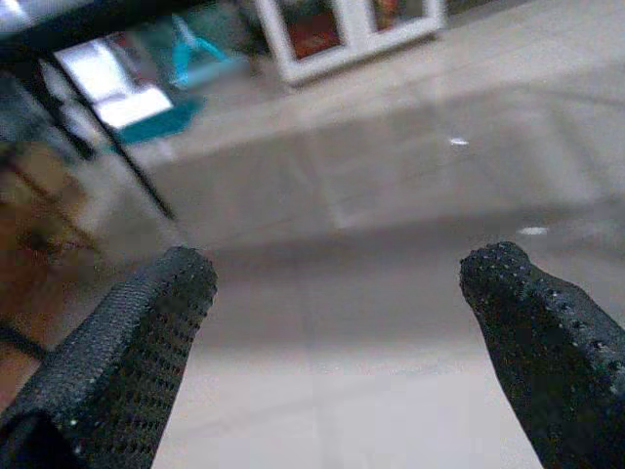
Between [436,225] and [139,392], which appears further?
[436,225]

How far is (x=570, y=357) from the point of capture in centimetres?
6.4

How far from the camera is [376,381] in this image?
0.724m

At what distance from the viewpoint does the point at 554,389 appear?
2.70 inches

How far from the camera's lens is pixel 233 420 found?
0.756 metres

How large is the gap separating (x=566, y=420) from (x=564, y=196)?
3.155ft

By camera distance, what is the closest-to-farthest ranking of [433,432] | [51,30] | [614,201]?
[51,30] < [433,432] < [614,201]

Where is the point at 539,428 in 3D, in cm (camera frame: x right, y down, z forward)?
(4.3, 3.7, 7.4)

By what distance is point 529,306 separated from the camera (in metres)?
0.074

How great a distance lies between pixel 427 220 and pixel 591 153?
41.3cm

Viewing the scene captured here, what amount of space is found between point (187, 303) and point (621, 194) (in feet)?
3.342

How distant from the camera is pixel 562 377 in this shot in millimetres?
66

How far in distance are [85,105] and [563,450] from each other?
1196 millimetres

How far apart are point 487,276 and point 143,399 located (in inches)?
2.90

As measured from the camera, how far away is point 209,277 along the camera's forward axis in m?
0.100

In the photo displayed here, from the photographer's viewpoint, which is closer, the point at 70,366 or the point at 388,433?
the point at 70,366

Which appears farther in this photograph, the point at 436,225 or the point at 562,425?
the point at 436,225

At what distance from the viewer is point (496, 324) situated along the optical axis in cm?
8.7

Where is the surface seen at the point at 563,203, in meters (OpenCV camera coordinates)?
(0.554, -0.056, 0.860)

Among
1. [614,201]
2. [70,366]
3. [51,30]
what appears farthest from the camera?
[614,201]

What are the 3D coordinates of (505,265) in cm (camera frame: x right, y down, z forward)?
(4.2, 0.8, 8.5)

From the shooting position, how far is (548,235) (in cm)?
82.5

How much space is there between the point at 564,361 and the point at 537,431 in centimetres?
1.8
